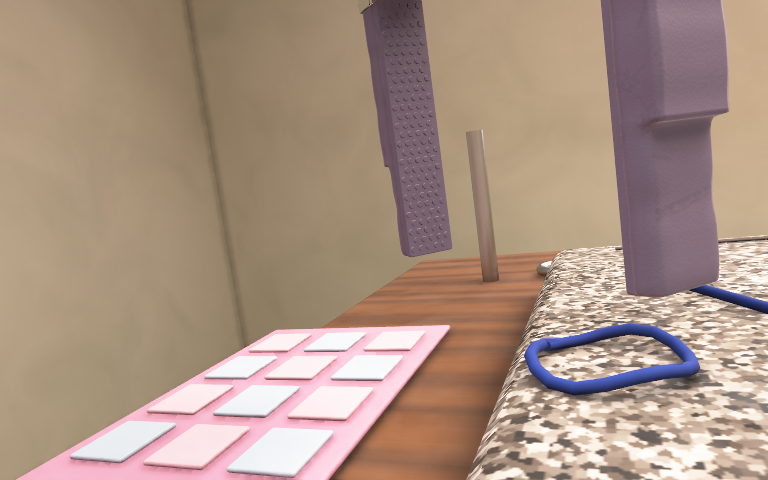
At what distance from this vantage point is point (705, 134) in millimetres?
144

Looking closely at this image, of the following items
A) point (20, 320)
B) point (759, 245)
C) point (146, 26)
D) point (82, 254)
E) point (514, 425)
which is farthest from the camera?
point (146, 26)

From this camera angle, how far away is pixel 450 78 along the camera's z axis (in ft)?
7.81

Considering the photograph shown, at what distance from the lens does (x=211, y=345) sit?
2746 millimetres

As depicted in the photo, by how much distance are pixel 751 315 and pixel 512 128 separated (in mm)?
2126

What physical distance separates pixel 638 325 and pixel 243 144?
2.71 metres

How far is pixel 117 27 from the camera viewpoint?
7.745ft

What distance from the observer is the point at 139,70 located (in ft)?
8.06

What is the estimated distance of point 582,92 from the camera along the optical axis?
220.9cm

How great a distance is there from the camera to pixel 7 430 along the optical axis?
5.910 feet

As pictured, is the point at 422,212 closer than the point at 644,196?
No

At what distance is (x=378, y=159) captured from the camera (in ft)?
8.38

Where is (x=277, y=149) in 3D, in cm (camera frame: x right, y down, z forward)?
(-51.9, -44.1, 272.8)

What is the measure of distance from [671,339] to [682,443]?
0.08m

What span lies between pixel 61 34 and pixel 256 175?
1004mm

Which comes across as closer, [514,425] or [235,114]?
[514,425]

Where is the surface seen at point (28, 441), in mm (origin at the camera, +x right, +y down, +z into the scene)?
(-1182, 670, 1862)

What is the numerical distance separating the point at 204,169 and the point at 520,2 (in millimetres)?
1662

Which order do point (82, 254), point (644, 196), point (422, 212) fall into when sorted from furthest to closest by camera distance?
point (82, 254) → point (422, 212) → point (644, 196)

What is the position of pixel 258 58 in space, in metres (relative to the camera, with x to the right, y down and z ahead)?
(-0.602, -0.871, 2.687)

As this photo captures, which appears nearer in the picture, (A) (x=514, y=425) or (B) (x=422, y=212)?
(A) (x=514, y=425)

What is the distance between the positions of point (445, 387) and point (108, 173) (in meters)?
2.24

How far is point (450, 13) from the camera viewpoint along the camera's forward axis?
92.11 inches
